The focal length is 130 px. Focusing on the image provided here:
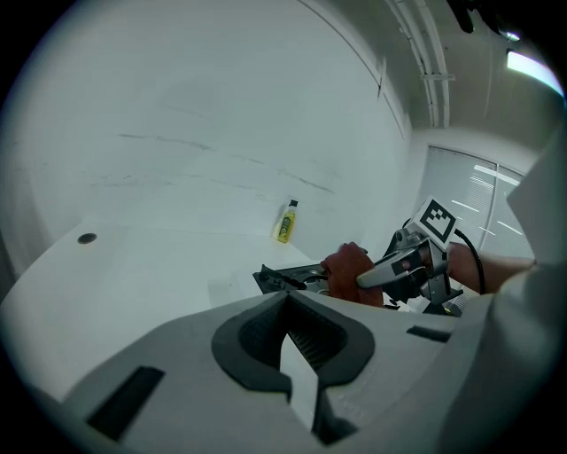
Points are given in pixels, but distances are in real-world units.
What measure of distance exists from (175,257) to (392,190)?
2178 mm

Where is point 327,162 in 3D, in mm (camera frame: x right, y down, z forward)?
(243, -363, 703)

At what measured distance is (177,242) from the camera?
0.371 m

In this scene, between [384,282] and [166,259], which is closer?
[384,282]

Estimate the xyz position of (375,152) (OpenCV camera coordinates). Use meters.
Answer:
(0.786, -0.647, 0.947)

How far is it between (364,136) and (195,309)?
1280mm

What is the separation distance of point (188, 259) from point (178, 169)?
11.83 inches

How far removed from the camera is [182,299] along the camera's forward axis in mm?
211

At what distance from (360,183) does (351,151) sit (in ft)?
0.967

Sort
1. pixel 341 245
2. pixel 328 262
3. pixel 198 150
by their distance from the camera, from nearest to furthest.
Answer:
pixel 328 262 → pixel 198 150 → pixel 341 245

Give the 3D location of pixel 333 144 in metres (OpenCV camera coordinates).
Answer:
(0.282, -0.471, 0.679)

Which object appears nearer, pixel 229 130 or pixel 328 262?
pixel 328 262

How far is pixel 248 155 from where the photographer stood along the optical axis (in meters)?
0.476

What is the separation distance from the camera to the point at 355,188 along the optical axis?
946mm

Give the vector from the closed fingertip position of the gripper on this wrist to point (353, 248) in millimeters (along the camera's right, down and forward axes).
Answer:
(118, -13, 116)

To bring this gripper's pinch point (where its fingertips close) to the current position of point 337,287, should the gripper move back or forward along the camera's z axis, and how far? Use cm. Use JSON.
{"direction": "forward", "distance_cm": 9.9}

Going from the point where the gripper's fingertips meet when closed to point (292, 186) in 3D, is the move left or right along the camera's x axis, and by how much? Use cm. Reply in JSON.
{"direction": "right", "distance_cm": 3.2}

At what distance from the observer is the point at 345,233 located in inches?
43.59

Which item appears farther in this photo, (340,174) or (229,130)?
(340,174)

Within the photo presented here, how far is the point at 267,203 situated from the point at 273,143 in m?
0.263

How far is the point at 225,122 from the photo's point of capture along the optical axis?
384mm

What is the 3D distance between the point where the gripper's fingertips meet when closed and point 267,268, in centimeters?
12.2

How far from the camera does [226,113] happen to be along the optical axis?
0.370 meters

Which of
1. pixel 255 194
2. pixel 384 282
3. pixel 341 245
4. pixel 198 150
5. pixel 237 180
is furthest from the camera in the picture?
pixel 341 245

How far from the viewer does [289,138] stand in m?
0.536

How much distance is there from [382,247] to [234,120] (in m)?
2.582

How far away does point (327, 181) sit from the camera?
75.5 cm
